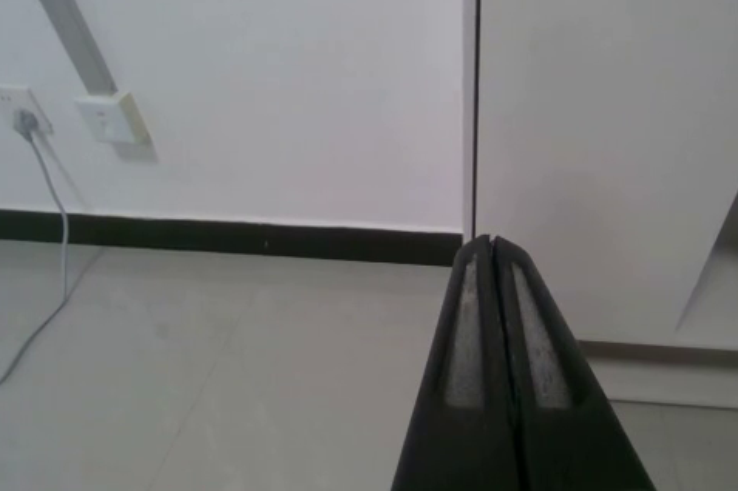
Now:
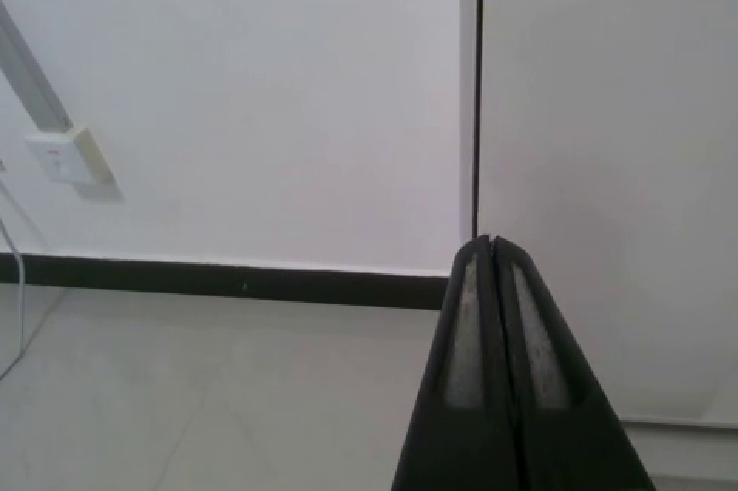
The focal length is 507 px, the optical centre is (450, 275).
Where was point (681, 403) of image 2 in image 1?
[654, 323]
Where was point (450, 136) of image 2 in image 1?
[454, 98]
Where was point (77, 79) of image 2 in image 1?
[125, 47]
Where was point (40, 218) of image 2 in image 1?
[83, 179]
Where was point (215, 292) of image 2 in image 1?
[239, 249]
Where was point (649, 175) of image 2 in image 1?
[616, 103]
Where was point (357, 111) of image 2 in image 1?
[372, 76]
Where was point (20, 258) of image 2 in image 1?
[66, 218]
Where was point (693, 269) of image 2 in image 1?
[657, 190]
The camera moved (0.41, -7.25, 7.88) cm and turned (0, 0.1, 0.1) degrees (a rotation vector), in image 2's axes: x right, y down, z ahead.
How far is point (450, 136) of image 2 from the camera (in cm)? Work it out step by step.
In image 1: (454, 98)
Lens distortion: small
With the camera's turn undone = (454, 98) rotated by (0, -0.1, -0.1) degrees = (453, 98)
Shift in y = 98 - 136 = -38 px
Pixels from centre = 98 - 275 = -177 px
Depth = (focal length * move down - pixels from centre * move ahead) / shift = (507 * (-7.25) - (-177) * 7.88) / (-38) = (-3675.75 - (-1394.76)) / (-38) = -2280.99 / (-38) = 60.0 cm
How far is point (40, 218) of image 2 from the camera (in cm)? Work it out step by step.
In image 1: (83, 179)
Lens distortion: small
With the camera's turn undone = (83, 179) rotated by (0, -0.1, -0.1) degrees = (81, 180)
Shift in x = 81 - 40 = 41 px
Pixels from centre = 81 - 450 = -369 px
Depth = (focal length * move right - pixels from centre * move ahead) / shift = (507 * 0.41 - (-369) * 7.88) / 41 = (207.87 - (-2907.72)) / 41 = 3115.59 / 41 = 76.0 cm
